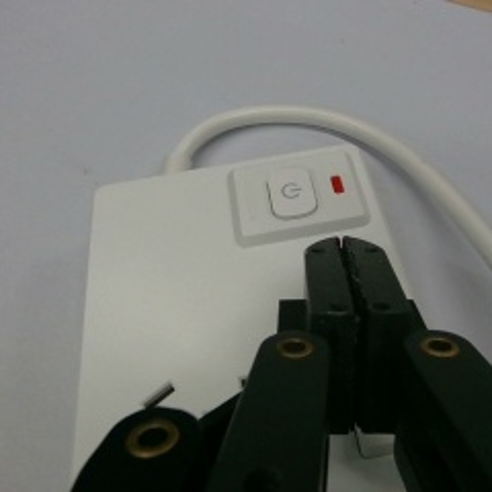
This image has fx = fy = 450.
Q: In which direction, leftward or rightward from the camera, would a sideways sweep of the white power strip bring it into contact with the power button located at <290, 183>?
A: Rightward
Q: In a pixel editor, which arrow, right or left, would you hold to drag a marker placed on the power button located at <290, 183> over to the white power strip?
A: Left
